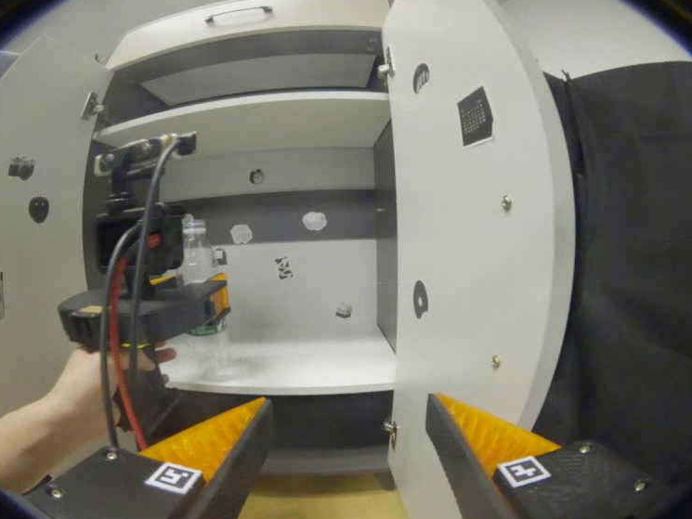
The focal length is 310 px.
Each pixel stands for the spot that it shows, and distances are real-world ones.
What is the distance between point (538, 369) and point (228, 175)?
673 millimetres

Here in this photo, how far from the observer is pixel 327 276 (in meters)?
0.65

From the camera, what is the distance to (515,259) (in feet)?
0.47

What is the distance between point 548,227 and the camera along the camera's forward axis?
115 millimetres

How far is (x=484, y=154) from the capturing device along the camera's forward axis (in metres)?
0.17

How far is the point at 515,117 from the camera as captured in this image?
124 mm

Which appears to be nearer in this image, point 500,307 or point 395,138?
point 500,307

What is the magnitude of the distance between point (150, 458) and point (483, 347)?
0.20 metres

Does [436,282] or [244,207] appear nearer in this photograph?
[436,282]

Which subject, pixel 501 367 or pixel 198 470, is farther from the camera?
pixel 501 367

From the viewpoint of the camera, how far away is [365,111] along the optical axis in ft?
1.46

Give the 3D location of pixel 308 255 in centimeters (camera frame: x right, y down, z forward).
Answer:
(-8.1, -1.0, 64.5)

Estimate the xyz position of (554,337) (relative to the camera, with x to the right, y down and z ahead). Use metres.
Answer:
(0.104, 0.042, 0.116)

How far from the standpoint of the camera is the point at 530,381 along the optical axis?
0.397 feet

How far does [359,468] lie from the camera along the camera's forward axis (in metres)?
0.42

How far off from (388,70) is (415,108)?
160 millimetres

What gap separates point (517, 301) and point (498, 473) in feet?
0.35
